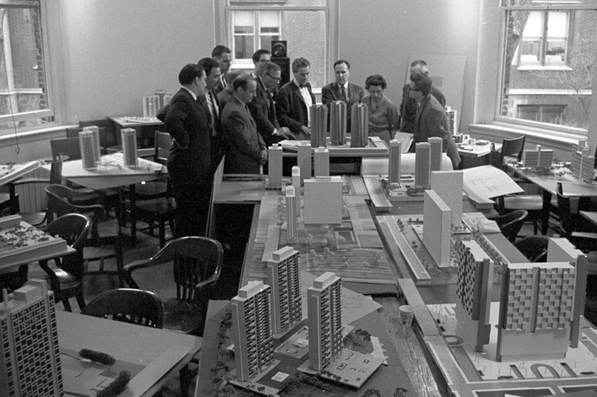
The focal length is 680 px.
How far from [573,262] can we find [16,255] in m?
3.02

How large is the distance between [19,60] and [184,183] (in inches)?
142

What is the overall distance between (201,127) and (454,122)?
370cm

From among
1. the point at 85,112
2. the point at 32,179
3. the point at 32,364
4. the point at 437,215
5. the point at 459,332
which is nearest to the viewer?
the point at 32,364

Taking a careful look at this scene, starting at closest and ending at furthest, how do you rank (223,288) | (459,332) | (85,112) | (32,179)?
1. (459,332)
2. (223,288)
3. (32,179)
4. (85,112)

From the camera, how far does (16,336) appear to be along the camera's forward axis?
2168 millimetres

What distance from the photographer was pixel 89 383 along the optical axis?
2.58m

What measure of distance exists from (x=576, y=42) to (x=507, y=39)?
37.5 inches

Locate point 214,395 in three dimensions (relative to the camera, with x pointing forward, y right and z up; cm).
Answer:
(238, -30, -69)

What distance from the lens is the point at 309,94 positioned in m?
7.71

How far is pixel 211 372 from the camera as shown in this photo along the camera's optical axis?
2512 mm

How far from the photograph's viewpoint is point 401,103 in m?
8.55

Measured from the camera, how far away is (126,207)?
7.27 m

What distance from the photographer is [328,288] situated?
8.01 ft

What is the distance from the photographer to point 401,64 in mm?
9289

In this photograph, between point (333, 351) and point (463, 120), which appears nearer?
point (333, 351)

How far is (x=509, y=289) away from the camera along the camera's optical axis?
8.32 feet

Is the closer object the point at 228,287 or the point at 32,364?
the point at 32,364

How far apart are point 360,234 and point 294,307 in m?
1.32

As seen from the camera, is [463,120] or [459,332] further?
[463,120]

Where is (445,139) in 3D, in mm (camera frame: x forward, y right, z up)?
(5938, 1287, 518)

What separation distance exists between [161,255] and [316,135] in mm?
2322

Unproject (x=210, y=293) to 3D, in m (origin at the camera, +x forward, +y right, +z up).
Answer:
(5.28, -0.69, -0.74)
